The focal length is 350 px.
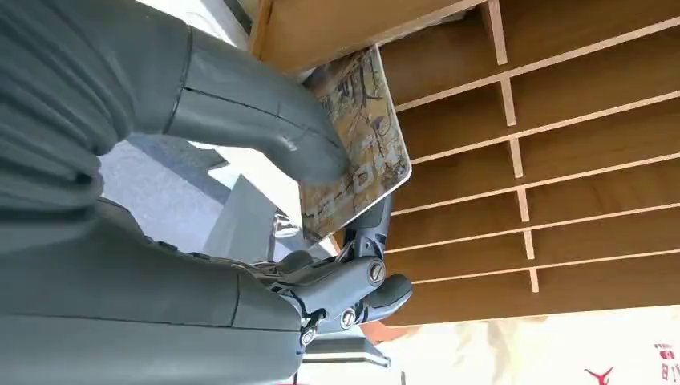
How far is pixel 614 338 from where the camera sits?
0.614m

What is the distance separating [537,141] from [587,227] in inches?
2.37

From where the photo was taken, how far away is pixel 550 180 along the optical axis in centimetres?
15.8

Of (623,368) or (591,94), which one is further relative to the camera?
(623,368)

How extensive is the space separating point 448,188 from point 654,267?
123 mm

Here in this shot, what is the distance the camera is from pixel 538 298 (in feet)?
0.659

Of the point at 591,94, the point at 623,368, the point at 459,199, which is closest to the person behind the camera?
the point at 591,94

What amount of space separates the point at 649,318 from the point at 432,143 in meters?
0.774

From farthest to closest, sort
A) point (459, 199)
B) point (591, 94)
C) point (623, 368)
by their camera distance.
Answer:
point (623, 368)
point (459, 199)
point (591, 94)

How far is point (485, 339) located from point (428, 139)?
0.579m

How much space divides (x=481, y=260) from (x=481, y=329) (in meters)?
0.508

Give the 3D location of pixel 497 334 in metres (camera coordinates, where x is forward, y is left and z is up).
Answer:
(0.628, -0.286, -0.254)

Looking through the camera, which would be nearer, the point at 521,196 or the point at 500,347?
the point at 521,196

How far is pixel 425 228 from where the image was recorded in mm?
198

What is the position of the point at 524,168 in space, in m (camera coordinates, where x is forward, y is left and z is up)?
(0.165, -0.087, 0.013)

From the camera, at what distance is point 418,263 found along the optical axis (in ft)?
0.703

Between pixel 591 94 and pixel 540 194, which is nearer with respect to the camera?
pixel 591 94

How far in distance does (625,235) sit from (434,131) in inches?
4.47

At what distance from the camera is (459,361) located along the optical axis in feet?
1.953

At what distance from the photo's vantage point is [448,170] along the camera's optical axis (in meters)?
0.184

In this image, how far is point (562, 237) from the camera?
0.619 feet

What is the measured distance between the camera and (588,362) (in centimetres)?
59.4

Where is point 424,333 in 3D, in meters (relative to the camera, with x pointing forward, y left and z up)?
(0.603, -0.147, -0.242)
